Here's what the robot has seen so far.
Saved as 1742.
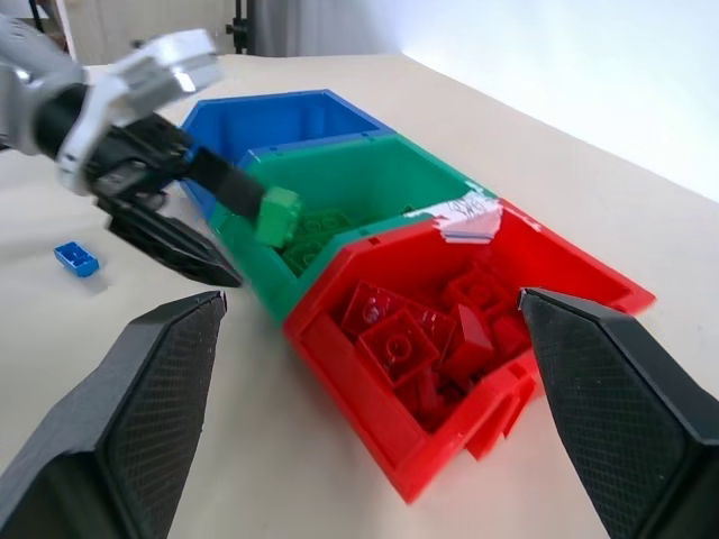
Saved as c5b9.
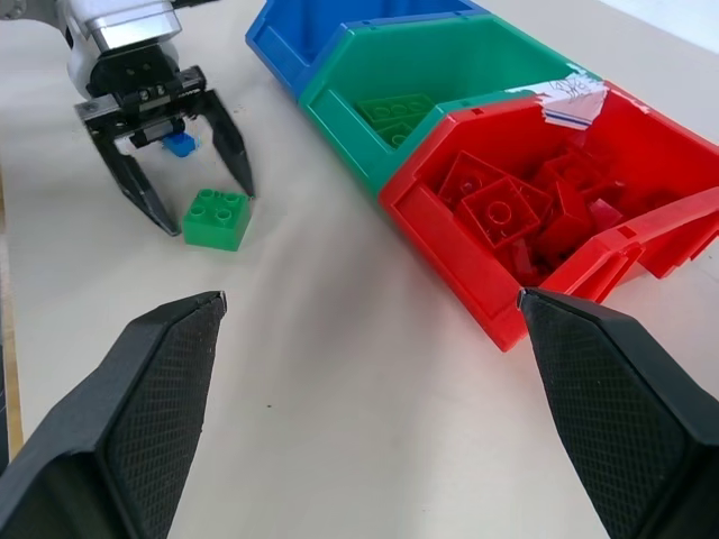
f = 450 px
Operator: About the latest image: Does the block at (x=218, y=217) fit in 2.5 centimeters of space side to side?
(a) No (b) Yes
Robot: a
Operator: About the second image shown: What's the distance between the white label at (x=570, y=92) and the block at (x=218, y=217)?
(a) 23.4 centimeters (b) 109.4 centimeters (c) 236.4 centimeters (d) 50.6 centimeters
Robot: a
